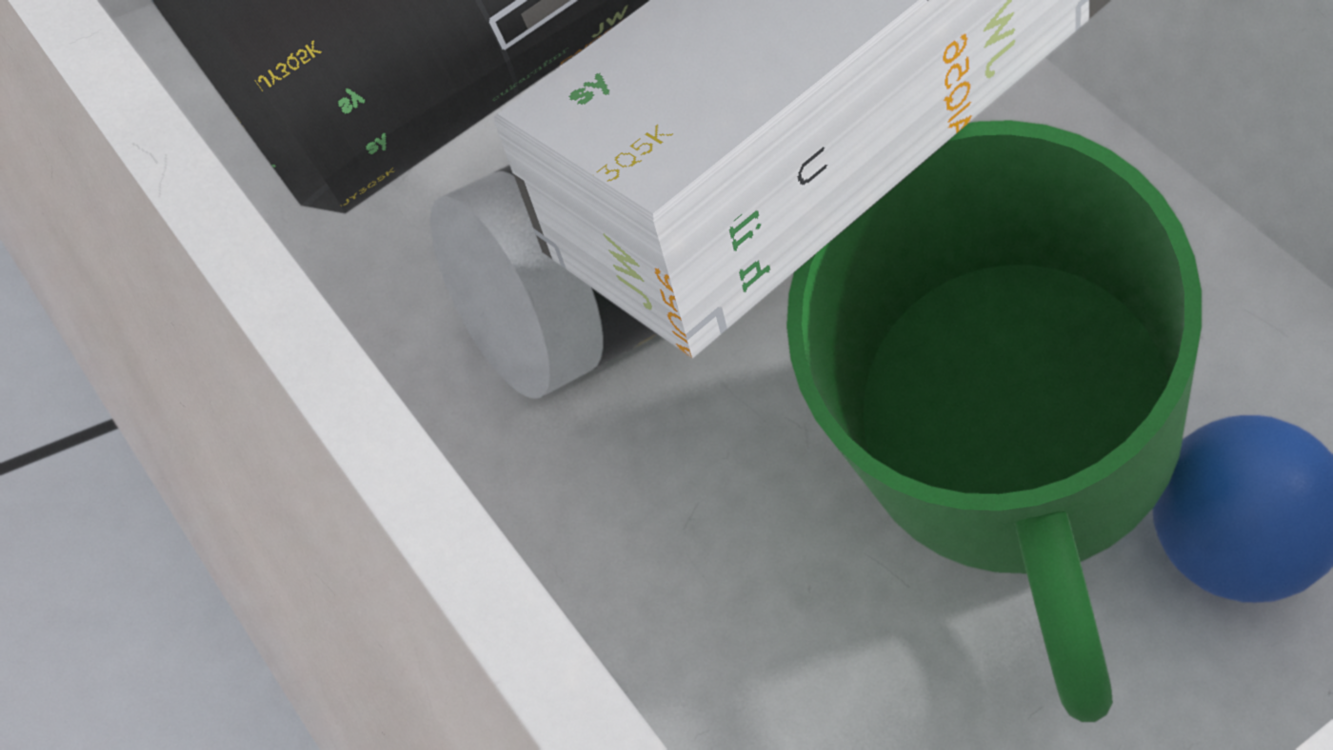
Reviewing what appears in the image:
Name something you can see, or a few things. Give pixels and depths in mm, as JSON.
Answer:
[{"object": "mug", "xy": [1009, 363], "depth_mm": 367}]

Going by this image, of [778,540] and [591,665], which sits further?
[778,540]

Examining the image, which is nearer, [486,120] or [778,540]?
[778,540]

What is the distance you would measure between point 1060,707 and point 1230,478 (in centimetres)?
6.3

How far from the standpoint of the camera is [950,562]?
372mm

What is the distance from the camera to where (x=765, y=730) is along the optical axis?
343mm

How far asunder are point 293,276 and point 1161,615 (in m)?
0.243

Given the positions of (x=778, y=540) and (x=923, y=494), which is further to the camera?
(x=778, y=540)

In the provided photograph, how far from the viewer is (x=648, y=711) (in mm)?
345

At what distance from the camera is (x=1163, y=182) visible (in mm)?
453

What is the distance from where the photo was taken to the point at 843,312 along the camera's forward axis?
33.7 cm

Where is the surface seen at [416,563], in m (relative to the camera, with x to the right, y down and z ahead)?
(-0.028, 0.021, 0.173)

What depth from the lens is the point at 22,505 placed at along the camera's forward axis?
14.67 inches

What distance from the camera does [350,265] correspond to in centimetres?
41.9

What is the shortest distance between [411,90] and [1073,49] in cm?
25.9

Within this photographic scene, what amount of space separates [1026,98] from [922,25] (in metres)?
0.207

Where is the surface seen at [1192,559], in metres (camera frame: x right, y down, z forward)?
(0.117, 0.041, 0.350)

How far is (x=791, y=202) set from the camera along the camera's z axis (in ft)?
0.903
